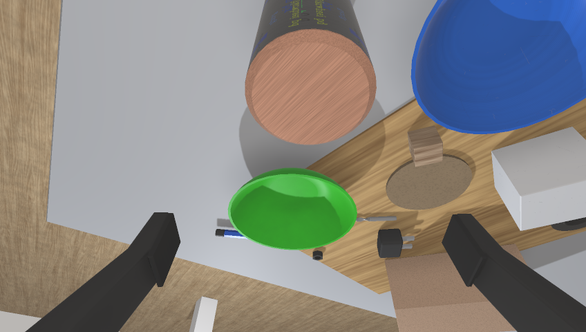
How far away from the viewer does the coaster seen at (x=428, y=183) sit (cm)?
36.6
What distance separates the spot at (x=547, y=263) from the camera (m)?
0.513
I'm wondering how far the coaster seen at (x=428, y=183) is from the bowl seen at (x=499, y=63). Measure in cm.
15.4
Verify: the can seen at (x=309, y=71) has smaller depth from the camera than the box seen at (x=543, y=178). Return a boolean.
true
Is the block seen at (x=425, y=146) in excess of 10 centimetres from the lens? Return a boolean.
true
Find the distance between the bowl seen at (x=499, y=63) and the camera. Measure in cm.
25.6
